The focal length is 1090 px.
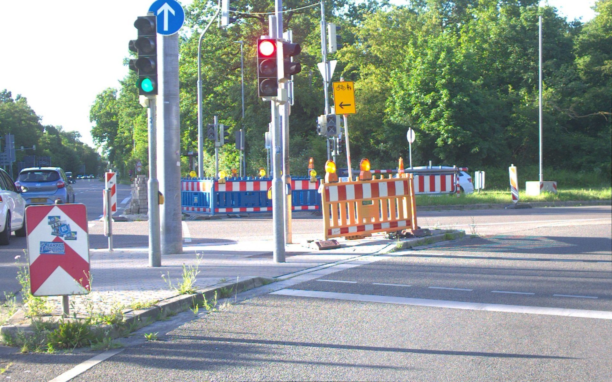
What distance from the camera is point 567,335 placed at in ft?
31.9

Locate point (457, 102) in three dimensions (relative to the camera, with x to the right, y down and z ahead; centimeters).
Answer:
(863, -472, 6125)

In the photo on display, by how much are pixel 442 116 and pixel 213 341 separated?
54006 millimetres

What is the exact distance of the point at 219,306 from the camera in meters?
10.8

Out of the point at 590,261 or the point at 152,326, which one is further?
the point at 590,261

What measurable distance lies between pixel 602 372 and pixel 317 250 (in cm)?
1017

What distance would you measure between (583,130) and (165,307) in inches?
2459

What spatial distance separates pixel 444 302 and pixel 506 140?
176 feet

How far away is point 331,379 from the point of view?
768cm

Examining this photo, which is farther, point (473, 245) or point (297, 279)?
point (473, 245)

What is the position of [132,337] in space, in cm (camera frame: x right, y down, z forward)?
(-142, 124, 906)

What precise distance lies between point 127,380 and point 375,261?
28.6ft

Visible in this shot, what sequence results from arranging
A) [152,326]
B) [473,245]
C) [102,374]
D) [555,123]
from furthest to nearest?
[555,123], [473,245], [152,326], [102,374]

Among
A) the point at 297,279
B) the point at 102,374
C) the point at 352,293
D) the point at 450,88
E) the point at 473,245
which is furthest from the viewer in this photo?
the point at 450,88

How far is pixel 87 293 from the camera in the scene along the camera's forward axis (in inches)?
358

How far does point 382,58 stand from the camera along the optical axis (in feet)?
229

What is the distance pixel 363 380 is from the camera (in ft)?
25.3

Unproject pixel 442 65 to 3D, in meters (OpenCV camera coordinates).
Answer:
(7.88, -6.90, 62.08)

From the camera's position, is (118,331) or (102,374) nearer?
(102,374)

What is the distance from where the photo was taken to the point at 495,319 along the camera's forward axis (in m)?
10.5

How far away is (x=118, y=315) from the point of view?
9.45 metres

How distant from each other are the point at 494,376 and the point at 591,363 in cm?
109

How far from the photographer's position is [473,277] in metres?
14.2
